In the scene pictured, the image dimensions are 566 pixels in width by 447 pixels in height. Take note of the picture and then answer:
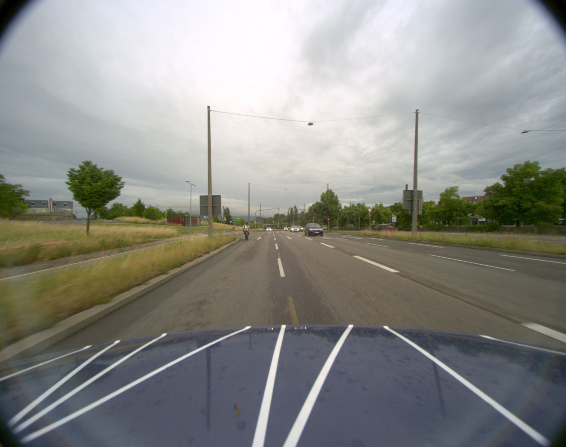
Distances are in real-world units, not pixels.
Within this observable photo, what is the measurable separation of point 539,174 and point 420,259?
35.1 m

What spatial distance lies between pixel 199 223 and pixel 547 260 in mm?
66793

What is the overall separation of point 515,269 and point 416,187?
1334 cm

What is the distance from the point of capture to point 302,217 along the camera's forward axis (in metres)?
79.4

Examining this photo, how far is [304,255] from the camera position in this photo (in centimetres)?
1003

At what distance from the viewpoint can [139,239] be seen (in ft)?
58.5

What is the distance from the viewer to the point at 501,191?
28.1m

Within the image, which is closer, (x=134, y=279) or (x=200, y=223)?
(x=134, y=279)

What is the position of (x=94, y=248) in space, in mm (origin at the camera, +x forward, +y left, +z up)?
(11395, 10862, -1317)

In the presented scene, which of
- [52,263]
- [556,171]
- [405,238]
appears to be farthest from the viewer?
[556,171]

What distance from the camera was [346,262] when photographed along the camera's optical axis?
7984 millimetres

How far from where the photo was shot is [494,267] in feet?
23.3

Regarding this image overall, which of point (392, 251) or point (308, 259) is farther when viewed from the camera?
point (392, 251)

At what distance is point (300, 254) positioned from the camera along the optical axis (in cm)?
1023

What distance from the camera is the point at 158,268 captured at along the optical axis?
20.5 ft

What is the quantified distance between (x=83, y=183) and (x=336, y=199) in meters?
39.5

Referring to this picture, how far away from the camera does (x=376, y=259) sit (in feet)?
28.0

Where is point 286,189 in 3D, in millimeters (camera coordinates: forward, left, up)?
(49994, -635, 9214)

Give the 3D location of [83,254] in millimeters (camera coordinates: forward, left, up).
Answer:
(10459, 10541, -1529)

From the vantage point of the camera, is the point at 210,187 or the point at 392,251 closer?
the point at 392,251

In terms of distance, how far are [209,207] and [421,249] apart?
52.1ft

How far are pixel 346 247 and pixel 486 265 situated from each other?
651 cm

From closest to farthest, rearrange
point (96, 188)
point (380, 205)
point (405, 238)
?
point (96, 188), point (405, 238), point (380, 205)
